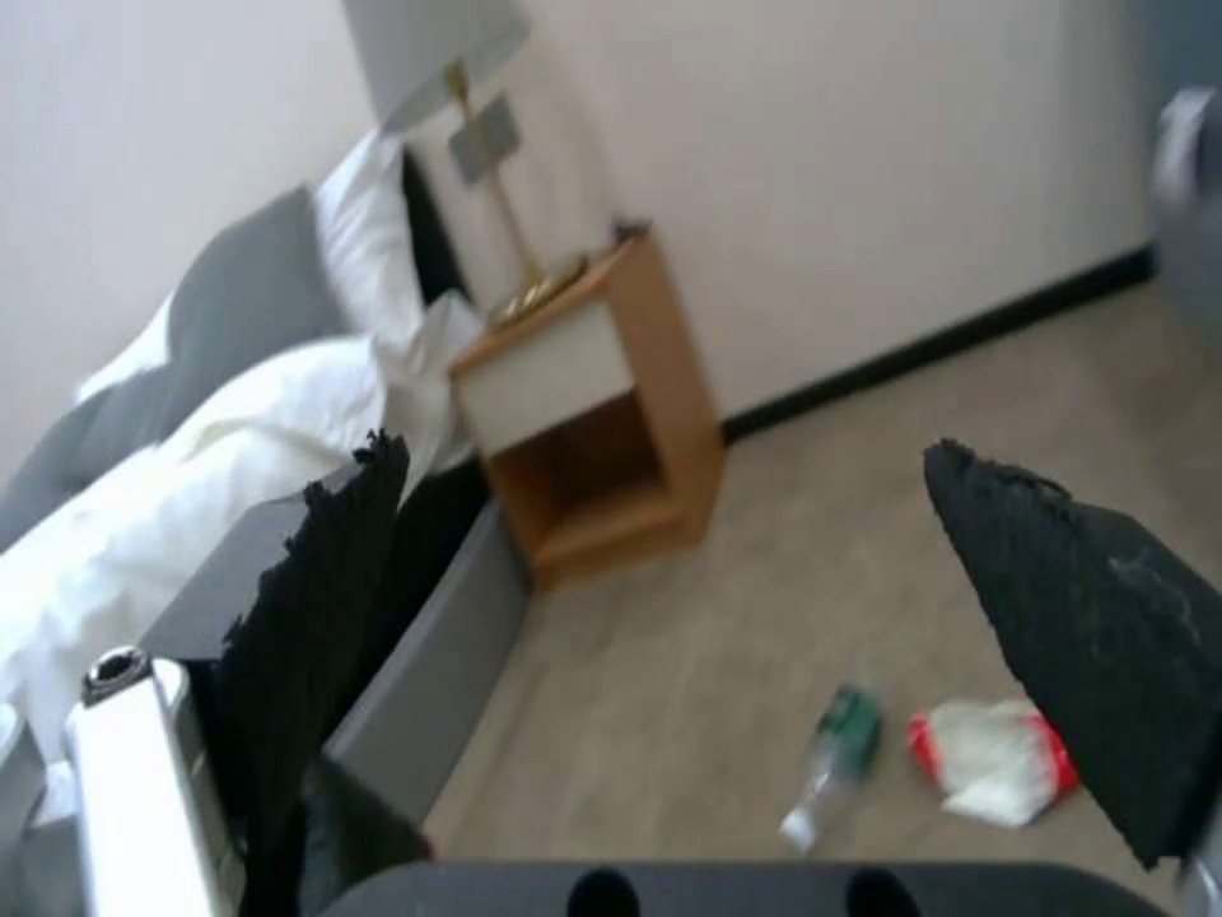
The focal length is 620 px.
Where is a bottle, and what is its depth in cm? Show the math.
Location: (835, 763)
Edges: (809, 761), (859, 782)
Size in the image = sqrt((859 - 809)**2 + (782 - 761)**2) = 54 px
True size ~ 5.7 cm
Distance = focal length * true size / size in the image = 620 * 5.7 / 54 = 65.4 cm
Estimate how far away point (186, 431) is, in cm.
106.3
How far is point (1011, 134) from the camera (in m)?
1.09
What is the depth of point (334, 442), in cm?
100.1
